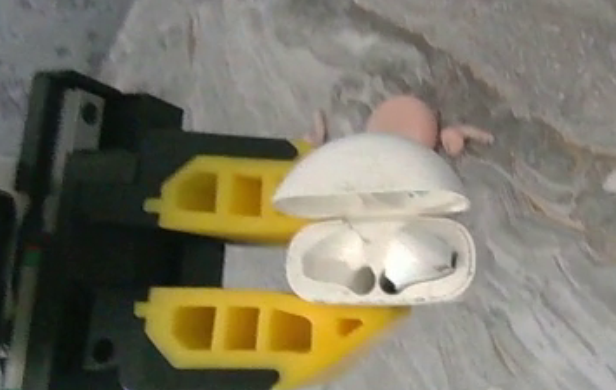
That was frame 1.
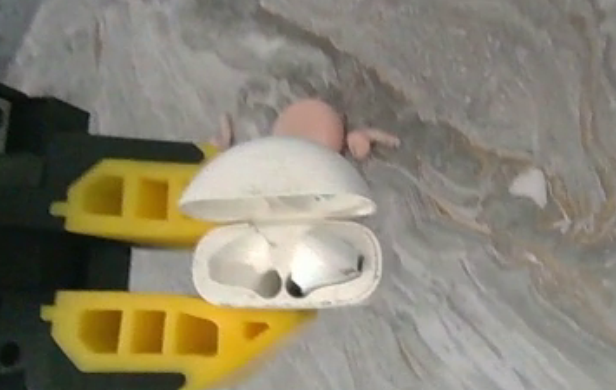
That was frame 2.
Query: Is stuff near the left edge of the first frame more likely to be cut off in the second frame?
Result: yes
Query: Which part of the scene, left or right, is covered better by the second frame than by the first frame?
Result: right
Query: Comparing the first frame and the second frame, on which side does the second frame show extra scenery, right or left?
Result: right
